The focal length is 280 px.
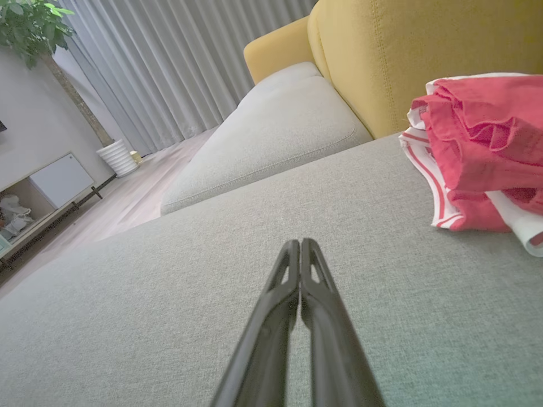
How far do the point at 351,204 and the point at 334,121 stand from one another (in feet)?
1.470

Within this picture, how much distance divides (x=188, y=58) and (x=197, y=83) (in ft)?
0.952

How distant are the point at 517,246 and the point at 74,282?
507 mm

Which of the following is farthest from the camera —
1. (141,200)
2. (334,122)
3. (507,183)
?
(141,200)

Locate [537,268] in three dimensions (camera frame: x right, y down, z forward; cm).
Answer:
(15.8, 3.8, 14.7)

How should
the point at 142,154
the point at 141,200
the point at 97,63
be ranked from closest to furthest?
the point at 141,200, the point at 97,63, the point at 142,154

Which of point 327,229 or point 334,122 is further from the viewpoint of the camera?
point 334,122

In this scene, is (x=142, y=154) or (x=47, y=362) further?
(x=142, y=154)

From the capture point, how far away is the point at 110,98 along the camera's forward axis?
3799 millimetres

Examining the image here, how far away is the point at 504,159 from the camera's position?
14.3cm

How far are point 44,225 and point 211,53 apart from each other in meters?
2.557

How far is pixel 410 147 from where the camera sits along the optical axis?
0.289m

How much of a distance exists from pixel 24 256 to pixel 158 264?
2.636 meters

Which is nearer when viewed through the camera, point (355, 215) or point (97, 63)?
point (355, 215)

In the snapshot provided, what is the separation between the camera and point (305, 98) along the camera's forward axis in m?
0.961

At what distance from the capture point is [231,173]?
67.2cm

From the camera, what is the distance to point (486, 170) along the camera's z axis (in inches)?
5.89

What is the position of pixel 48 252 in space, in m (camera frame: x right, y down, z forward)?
(-1.571, 0.353, 2.056)

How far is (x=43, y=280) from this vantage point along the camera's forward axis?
1.576ft

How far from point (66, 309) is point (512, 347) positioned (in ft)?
1.431

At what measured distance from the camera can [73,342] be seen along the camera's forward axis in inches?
11.02

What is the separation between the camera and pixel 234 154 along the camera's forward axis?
730 mm

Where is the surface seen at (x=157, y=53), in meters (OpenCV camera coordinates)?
(-1.346, -1.781, 3.562)
